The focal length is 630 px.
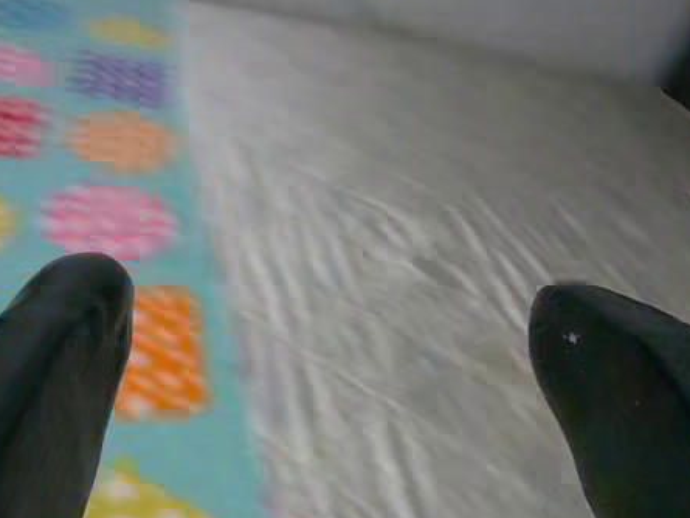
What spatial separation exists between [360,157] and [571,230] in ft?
1.010

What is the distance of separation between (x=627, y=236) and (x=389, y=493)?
24.89 inches

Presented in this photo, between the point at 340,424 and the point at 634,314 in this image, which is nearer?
the point at 634,314

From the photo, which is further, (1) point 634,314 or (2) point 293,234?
(2) point 293,234

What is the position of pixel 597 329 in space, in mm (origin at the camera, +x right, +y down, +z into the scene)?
(33, 9, 86)

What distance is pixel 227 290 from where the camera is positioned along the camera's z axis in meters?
0.590

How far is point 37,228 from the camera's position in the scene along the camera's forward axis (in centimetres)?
57.2

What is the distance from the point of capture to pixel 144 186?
0.675m

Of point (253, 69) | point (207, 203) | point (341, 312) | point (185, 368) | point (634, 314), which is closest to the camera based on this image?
point (634, 314)

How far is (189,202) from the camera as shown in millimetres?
681

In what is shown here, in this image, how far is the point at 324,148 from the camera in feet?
2.881

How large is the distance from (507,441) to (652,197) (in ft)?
2.321

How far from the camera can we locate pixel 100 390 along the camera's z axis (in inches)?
3.29

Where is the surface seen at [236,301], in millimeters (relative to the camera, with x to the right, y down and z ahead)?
(-101, 40, 582)

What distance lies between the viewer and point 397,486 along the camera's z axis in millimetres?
479

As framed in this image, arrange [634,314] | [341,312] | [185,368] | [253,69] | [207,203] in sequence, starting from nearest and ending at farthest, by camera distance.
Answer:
[634,314] → [185,368] → [341,312] → [207,203] → [253,69]

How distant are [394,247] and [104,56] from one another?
512 millimetres

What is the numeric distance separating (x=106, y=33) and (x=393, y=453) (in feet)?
2.567

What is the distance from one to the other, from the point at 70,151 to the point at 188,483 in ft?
1.401

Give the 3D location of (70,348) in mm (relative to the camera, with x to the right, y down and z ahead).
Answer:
(-33, 11, 73)

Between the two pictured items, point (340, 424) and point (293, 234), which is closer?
point (340, 424)

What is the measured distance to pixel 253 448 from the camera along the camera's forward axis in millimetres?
462

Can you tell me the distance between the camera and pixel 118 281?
0.090 m
